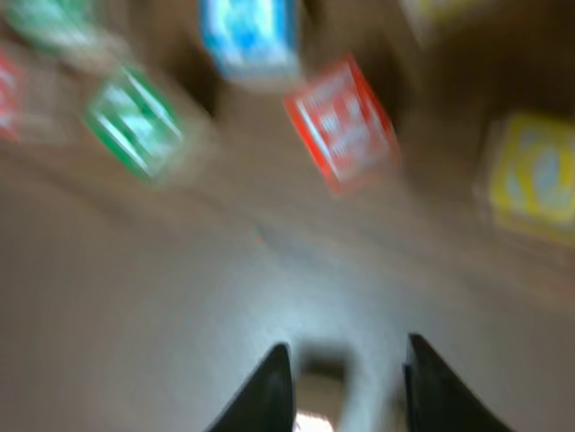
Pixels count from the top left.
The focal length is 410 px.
> What advance is still needed to bring the fingertips level with the block at (x=339, y=119)? Reply in plain English.
Around 72 mm to go.
> Would the tool's pointing direction hit within 30 mm of the block at (x=339, y=119)? Yes or no?
No.
